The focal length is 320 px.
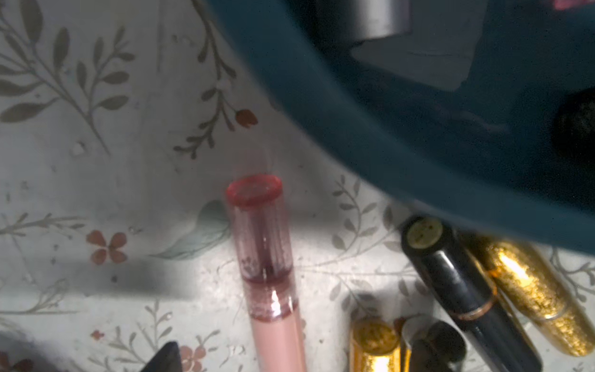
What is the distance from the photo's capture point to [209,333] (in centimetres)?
11.6

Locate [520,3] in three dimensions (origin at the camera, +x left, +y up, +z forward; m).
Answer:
(-0.066, 0.050, 0.093)

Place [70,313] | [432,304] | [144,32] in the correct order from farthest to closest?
[432,304]
[70,313]
[144,32]

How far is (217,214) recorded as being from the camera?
103 mm

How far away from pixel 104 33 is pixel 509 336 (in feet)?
0.515

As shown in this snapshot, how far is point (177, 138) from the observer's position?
0.306 feet

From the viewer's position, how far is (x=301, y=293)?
0.387ft

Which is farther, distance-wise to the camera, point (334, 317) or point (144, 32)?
point (334, 317)

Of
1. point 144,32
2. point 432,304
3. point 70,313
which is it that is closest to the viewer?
point 144,32

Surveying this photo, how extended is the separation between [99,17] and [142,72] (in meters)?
0.016

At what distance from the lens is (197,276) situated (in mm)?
108

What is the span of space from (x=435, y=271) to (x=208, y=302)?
0.250ft

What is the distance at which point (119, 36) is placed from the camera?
8.2 centimetres

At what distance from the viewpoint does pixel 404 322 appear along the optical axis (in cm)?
12.8

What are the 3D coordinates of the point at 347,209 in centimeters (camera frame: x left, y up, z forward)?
(-1.7, -0.7, 11.1)

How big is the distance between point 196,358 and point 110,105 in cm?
8.7

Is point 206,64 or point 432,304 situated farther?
point 432,304

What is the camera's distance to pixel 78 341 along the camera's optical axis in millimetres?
108

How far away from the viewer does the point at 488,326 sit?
0.113 m

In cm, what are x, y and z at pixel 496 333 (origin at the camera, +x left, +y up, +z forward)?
(-7.0, -4.8, 11.4)

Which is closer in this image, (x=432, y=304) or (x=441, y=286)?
(x=441, y=286)

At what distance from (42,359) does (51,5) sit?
0.344ft
